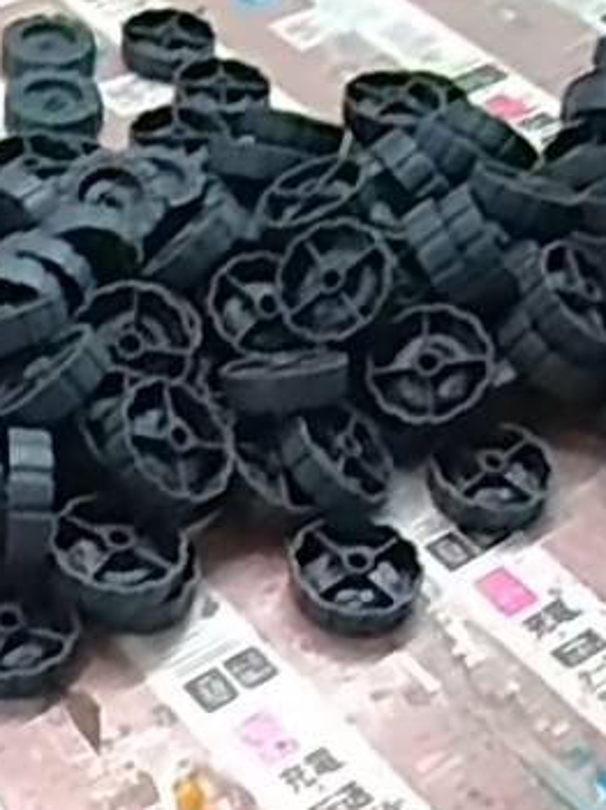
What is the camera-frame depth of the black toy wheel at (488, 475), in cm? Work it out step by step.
Edge pixels: (425, 481), (551, 481)
Physical size across the view ≈ 4.0 cm
Size in the image = 551 - 425 = 126 px
Focal length ≈ 1540 px
Distance from the camera = focal length · physical size / size in the image = 1540 · 4.0 / 126 = 48.9 cm
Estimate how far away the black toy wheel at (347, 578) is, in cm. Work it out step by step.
Edge pixels: (290, 577), (423, 577)
Physical size across the view ≈ 4.0 cm
Size in the image = 423 - 290 = 133 px
Distance from the camera = focal length · physical size / size in the image = 1540 · 4.0 / 133 = 46.3 cm
